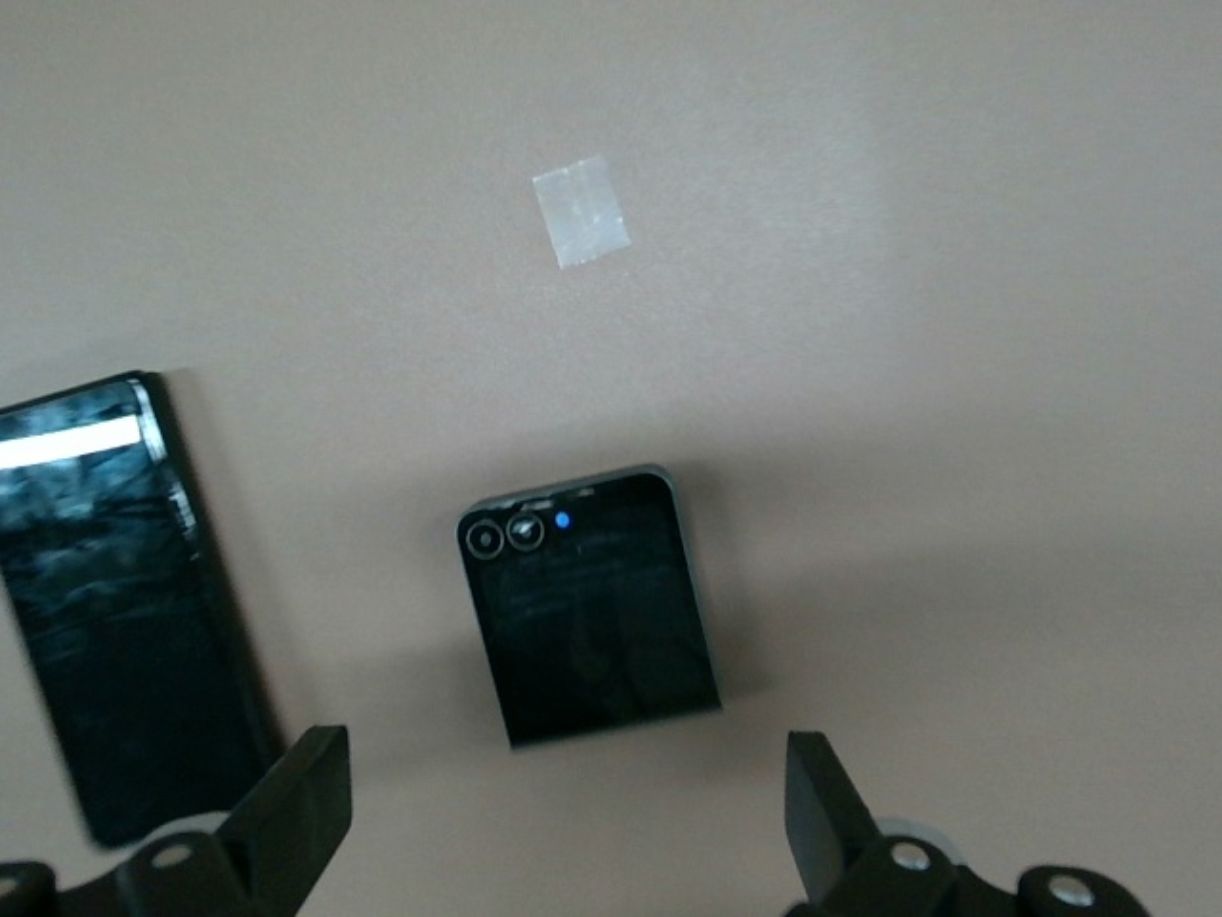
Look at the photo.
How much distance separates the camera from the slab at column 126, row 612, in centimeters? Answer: 24.7 cm
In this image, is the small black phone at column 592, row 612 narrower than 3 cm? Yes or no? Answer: no
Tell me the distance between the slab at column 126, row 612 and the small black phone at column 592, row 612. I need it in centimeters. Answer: 15.8 cm
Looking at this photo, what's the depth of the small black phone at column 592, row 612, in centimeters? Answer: 23.5 cm
